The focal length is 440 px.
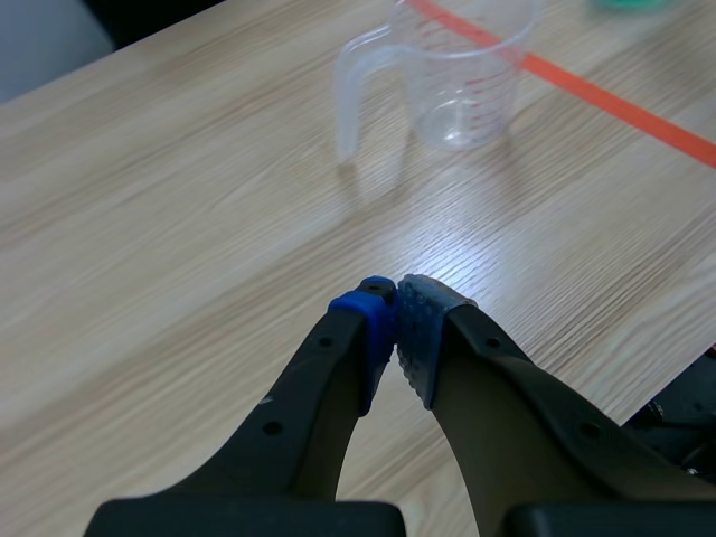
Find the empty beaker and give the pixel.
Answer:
(453,78)

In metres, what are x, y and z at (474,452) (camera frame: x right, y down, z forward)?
(0.021, 0.033, 0.083)

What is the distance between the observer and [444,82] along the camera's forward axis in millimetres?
270

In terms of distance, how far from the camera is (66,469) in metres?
0.242

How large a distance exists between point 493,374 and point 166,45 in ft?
1.831

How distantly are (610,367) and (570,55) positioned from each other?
279 millimetres

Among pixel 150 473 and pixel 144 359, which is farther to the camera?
pixel 144 359

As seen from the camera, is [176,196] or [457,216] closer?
[457,216]

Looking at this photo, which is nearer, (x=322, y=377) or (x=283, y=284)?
(x=322, y=377)

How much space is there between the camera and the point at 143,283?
30.6 cm

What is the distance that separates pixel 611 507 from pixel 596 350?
21.7 centimetres

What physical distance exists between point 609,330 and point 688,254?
0.072 meters

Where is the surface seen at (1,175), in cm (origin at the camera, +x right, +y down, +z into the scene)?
(-33.5, -9.6, 40.5)

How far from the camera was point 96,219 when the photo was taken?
0.351 metres

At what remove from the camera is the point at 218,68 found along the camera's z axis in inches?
17.57

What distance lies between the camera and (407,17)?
442 millimetres

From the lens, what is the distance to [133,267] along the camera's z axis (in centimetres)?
31.6

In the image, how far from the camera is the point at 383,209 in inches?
12.14
